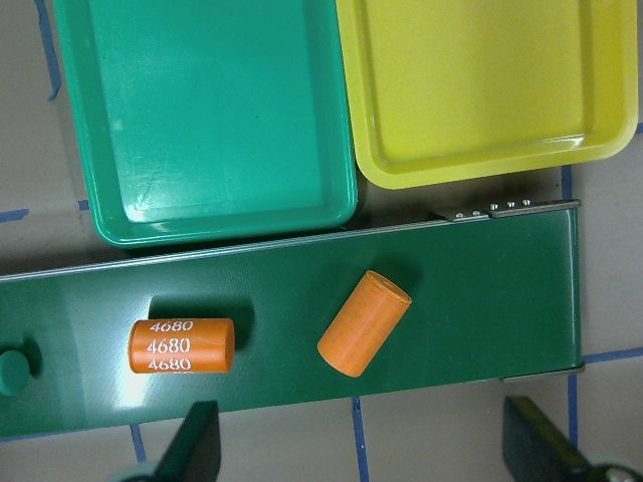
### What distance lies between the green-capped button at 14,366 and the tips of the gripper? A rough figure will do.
approx. 38 centimetres

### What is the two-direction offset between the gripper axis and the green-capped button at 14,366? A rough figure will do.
29 centimetres left; 8 centimetres down

